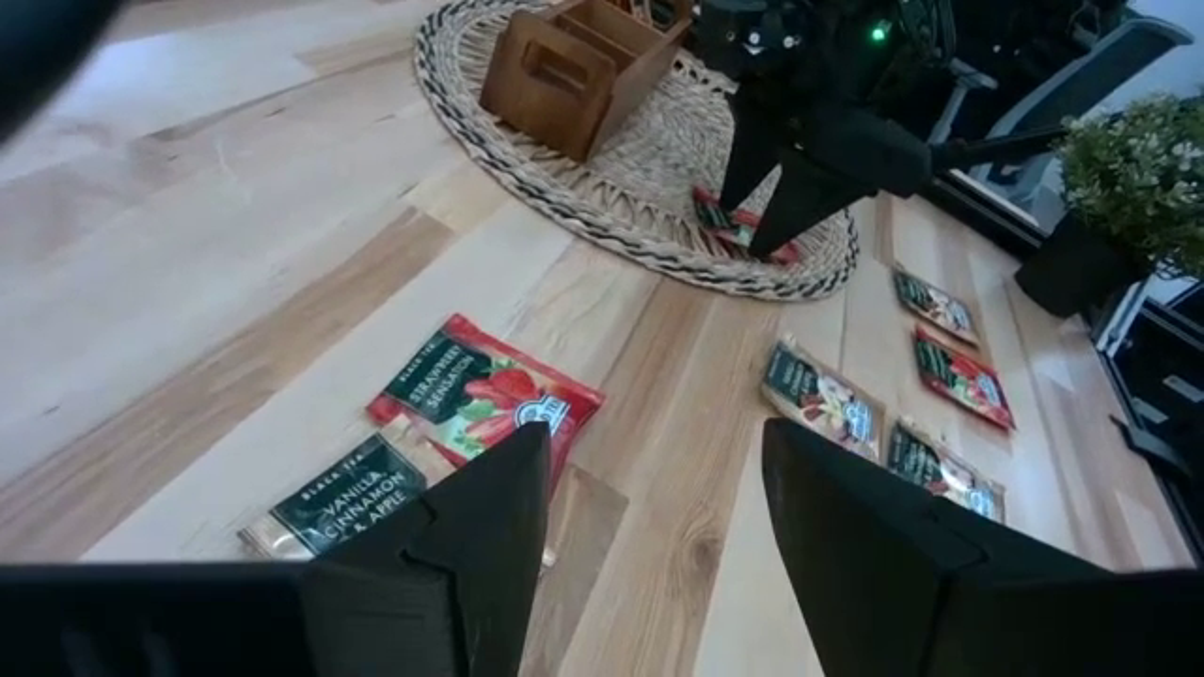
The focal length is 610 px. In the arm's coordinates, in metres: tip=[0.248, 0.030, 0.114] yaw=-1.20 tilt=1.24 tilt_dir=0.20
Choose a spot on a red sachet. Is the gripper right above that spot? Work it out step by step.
Red sachet: pixel (471, 388)
Going straight down, the gripper lands: below the image
Error right in the image ≈ -0.020 m
Error up in the image ≈ 0.105 m
Image right, in the arm's axes = (cos(yaw), sin(yaw)) = (cos(-1.20), sin(-1.20)) = (0.362, -0.932)
Image up, in the arm's axes = (-sin(yaw), cos(yaw)) = (0.932, 0.362)
Move = error right · image right + error up · image up = -0.020 · (0.362, -0.932) + 0.105 · (0.932, 0.362) = (0.091, 0.057) m
Goal = tip + move = (0.248, 0.030) + (0.091, 0.057) = (0.339, 0.087) m
Distance to move = √(0.091² + 0.057²) = 0.107 m
Lined up (within 0.02 m)? 0.107 ≥ 0.02, so no
